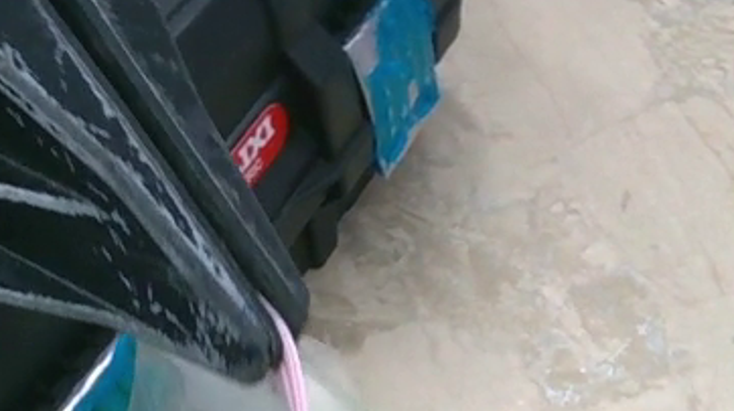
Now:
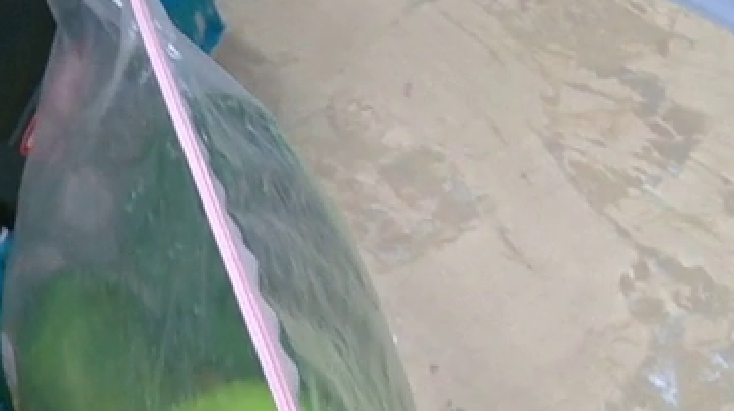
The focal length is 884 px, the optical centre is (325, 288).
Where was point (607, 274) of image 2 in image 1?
out of view
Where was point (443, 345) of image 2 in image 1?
out of view
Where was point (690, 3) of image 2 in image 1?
out of view
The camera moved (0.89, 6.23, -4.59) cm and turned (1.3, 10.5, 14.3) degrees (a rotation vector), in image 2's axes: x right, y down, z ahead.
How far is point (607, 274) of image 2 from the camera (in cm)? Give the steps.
Match in image 1: out of view, so can't triangulate
Depth by eye ≈ 48.6 cm
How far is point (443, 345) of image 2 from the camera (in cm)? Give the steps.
Match in image 1: out of view, so can't triangulate
Depth by eye ≈ 47.2 cm
